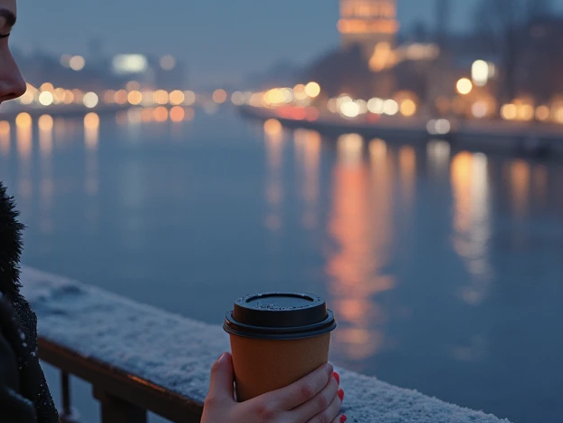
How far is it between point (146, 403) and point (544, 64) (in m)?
46.1

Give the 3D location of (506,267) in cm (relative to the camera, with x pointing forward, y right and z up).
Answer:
(1604, 385, -96)

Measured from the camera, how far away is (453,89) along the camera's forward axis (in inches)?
2569

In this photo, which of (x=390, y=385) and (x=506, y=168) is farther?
(x=506, y=168)

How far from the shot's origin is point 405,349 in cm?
1077

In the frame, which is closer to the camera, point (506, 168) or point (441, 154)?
point (506, 168)

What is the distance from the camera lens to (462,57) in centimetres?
6734

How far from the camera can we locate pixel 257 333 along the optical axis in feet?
4.14

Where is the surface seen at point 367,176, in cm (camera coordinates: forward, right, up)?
(3270, 297, 122)

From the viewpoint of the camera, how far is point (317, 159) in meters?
41.1

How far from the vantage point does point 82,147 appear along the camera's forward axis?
4782 cm

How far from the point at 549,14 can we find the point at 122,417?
50.0m

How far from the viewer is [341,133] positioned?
6262cm

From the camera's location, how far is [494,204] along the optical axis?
78.0 feet

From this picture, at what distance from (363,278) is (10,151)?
101ft

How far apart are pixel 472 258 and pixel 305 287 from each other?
421 cm

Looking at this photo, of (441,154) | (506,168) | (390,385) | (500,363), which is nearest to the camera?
(390,385)

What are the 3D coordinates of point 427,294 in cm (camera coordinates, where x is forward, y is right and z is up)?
(1401, 219, -125)

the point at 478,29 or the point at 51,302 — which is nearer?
the point at 51,302

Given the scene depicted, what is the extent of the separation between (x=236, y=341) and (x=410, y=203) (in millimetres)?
23722

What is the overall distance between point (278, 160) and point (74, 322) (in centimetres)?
3870

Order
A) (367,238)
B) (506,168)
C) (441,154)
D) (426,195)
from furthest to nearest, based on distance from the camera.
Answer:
(441,154), (506,168), (426,195), (367,238)

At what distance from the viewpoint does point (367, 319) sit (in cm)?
1235
